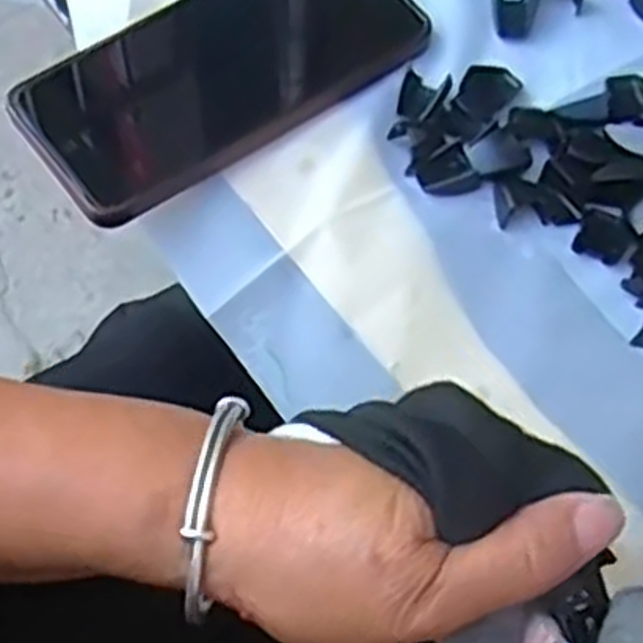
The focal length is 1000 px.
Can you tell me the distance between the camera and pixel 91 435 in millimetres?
270

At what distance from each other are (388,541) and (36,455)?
9.8 centimetres

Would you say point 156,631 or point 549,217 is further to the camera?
point 156,631

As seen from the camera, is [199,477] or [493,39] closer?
[199,477]

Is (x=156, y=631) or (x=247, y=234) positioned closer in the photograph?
(x=247, y=234)

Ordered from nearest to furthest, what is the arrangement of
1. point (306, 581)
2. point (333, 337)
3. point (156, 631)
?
point (306, 581), point (333, 337), point (156, 631)

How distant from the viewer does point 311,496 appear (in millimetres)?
254

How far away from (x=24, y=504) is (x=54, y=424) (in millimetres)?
26

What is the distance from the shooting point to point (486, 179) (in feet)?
1.34

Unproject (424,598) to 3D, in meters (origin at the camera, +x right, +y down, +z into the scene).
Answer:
(0.025, 0.069, 0.244)

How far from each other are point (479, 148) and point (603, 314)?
0.08 metres

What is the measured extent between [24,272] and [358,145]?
596 mm

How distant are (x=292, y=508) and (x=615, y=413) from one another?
162 millimetres

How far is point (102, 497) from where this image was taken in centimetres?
25.8

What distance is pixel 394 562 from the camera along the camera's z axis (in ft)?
0.80

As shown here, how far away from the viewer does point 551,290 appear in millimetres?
391

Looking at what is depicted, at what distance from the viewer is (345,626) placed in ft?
0.81

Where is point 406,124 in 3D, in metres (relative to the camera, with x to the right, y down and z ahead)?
(0.033, -0.077, 0.424)

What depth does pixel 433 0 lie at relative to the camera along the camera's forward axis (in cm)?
46.0

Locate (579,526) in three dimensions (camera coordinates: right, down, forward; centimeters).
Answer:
(6.5, 5.2, 25.4)

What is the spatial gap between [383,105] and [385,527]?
0.749ft

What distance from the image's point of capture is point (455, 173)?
1.351 feet

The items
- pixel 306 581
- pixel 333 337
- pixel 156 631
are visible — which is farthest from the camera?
pixel 156 631
